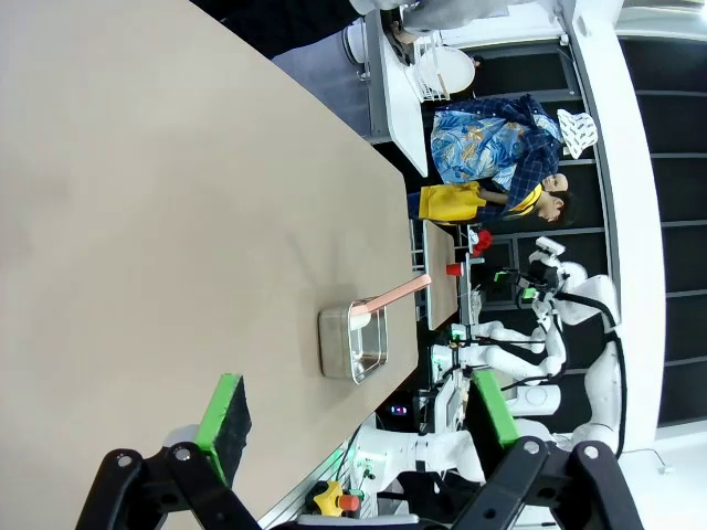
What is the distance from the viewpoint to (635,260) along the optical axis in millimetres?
3630

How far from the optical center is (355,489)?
0.93m

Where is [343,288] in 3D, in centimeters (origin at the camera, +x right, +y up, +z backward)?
(-1.6, -3.0, -69.4)

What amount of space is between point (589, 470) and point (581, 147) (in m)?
2.03

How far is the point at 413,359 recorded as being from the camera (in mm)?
1135

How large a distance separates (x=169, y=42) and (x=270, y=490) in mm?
515

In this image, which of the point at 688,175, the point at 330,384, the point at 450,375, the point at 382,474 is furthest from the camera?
the point at 688,175

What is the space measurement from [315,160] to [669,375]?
479.2 centimetres

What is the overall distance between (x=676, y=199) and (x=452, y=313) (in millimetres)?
3179

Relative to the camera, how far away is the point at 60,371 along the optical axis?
0.22 meters

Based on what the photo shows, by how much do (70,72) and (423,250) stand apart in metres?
2.08

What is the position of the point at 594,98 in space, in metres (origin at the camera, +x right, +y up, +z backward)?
(2.833, 2.015, -3.783)

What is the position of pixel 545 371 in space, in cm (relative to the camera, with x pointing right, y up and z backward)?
(114.2, -59.3, -214.0)

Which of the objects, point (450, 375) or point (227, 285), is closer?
point (227, 285)

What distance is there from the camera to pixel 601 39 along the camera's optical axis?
144.03 inches

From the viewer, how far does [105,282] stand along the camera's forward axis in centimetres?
26.6

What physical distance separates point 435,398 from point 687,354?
11.727 ft

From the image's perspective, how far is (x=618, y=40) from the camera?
3566 millimetres

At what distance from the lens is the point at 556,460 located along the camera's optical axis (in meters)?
0.10

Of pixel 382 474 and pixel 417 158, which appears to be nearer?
pixel 382 474

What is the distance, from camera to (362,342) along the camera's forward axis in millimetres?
739

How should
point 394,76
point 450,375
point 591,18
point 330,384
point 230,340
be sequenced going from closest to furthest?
point 230,340 < point 330,384 < point 394,76 < point 450,375 < point 591,18

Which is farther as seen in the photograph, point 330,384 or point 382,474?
point 382,474
